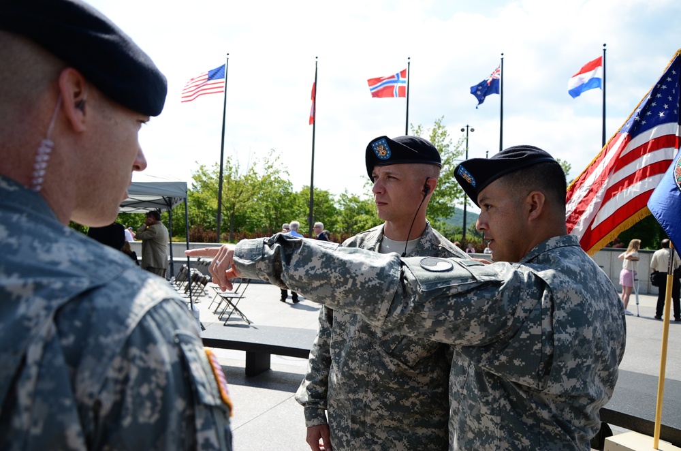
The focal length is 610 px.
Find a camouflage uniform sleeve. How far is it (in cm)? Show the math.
Position in the image: (398, 287)
Opposite edges: (234, 257), (528, 314)
Span in pixels = √((528 - 234)² + (314 - 257)²) = 299 px
Actual span ≈ 62.6 cm
Distance = focal length · actual span / span in pixels = 610 · 62.6 / 299 = 127.7 cm
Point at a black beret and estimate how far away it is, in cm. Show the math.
Position in the image: (496, 167)
Opposite edges: (458, 181), (545, 151)
Span in pixels = √((545 - 458)² + (181 - 151)²) = 92 px
Actual span ≈ 21.6 cm
Distance = focal length · actual span / span in pixels = 610 · 21.6 / 92 = 143.2 cm
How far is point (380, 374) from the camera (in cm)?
151.8
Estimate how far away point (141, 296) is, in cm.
101.9
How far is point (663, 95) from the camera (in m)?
2.068
